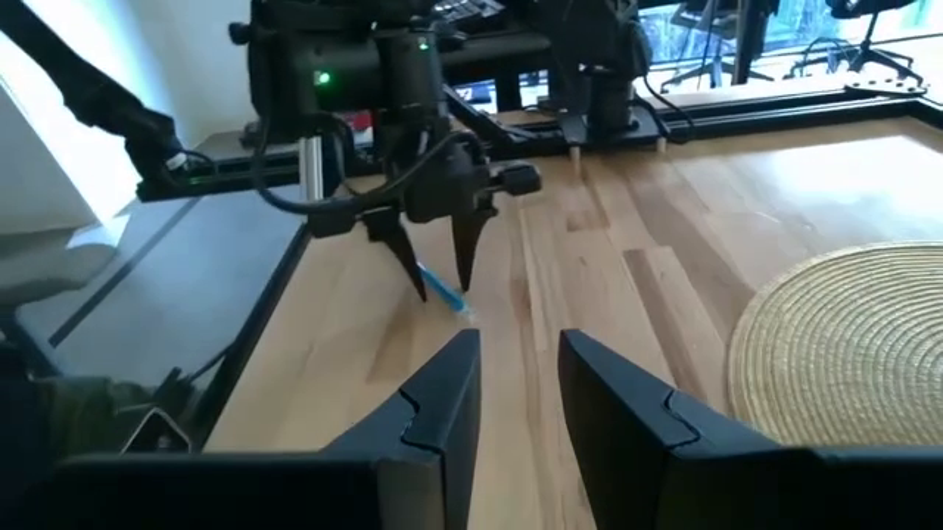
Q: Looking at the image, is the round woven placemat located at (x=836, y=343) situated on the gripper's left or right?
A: right
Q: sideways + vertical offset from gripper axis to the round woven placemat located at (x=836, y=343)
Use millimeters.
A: right 230 mm and down 105 mm
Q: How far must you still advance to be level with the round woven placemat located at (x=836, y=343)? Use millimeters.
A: 187 mm
